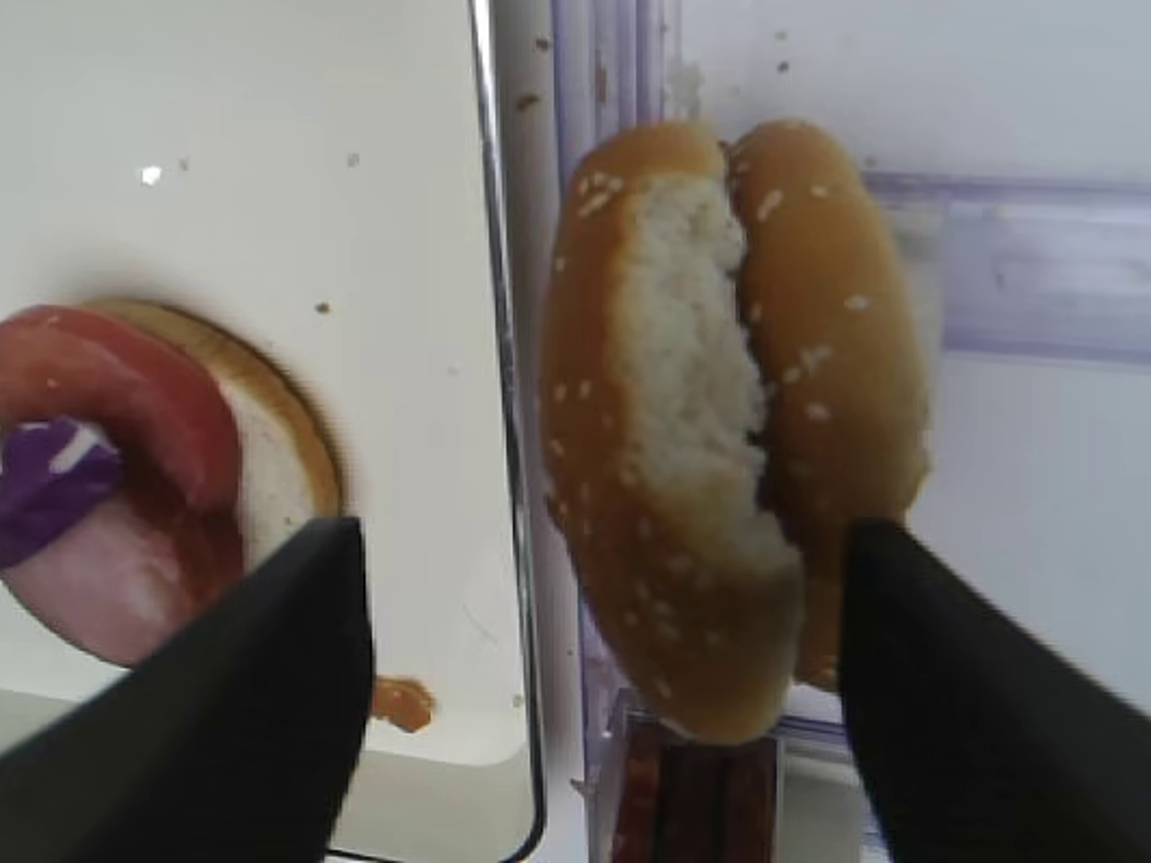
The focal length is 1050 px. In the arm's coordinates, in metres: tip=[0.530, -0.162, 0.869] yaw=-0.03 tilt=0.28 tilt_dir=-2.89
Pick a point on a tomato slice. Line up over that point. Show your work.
Tomato slice: at (78, 364)
Going straight down, the gripper lands at: (617, 574)
Error right in the image ≈ -0.127 m
Error up in the image ≈ -0.023 m, after correcting for the viewing angle (in raw pixels, the point is above the landing spot)
Image right, in the arm's axes = (cos(yaw), sin(yaw)) = (cos(-0.03), sin(-0.03)) = (1.000, -0.030)
Image up, in the arm's axes = (-sin(yaw), cos(yaw)) = (0.030, 1.000)
Move = error right × image right + error up × image up = -0.127 × (1.000, -0.030) + (-0.023) × (0.030, 1.000) = (-0.128, -0.019) m
New position = tip + move = (0.530, -0.162) + (-0.128, -0.019) = (0.402, -0.181) m
Length of the move = √((-0.128)² + (-0.019)²) = 0.129 m
Lined up already (within 0.02 m)? 0.129 ≥ 0.02, so no
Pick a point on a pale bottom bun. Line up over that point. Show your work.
Pale bottom bun: at (290, 483)
Going straight down, the gripper lands at: (617, 574)
Error right in the image ≈ -0.091 m
Error up in the image ≈ -0.054 m, after correcting for the viewing angle (in raw pixels, the point is above the landing spot)
Image right, in the arm's axes = (cos(yaw), sin(yaw)) = (cos(-0.03), sin(-0.03)) = (1.000, -0.030)
Image up, in the arm's axes = (-sin(yaw), cos(yaw)) = (0.030, 1.000)
Move = error right × image right + error up × image up = -0.091 × (1.000, -0.030) + (-0.054) × (0.030, 1.000) = (-0.093, -0.051) m
New position = tip + move = (0.530, -0.162) + (-0.093, -0.051) = (0.437, -0.213) m
Length of the move = √((-0.093)² + (-0.051)²) = 0.106 m
Lined up already (within 0.02 m)? 0.106 ≥ 0.02, so no
